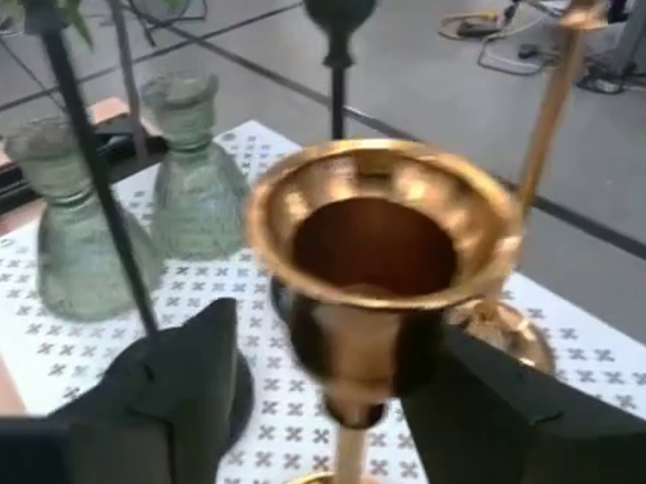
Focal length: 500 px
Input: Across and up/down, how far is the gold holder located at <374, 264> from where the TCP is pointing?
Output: right 0.4 inches, then up 0.7 inches
